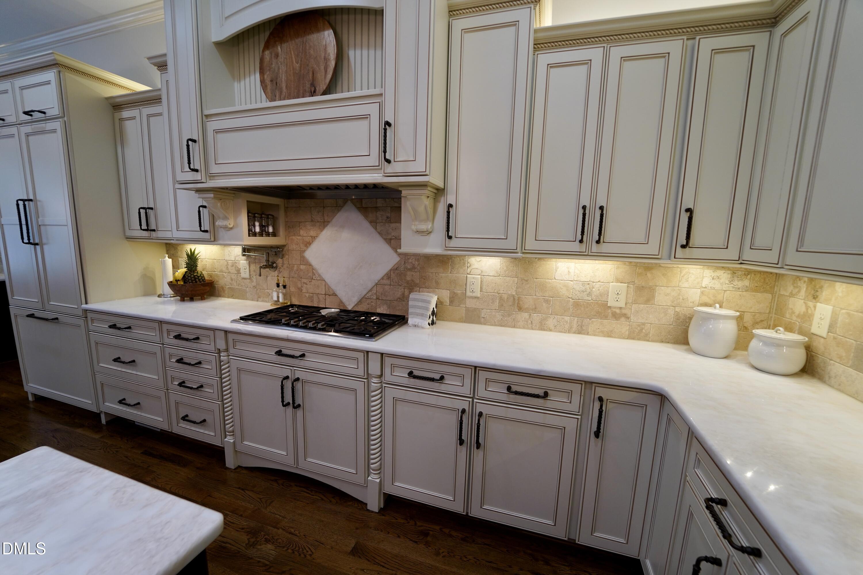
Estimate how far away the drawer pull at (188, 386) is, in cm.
210.5
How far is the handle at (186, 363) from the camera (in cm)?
208.0
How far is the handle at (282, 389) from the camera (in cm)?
185.2
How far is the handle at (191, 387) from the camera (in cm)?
210.5
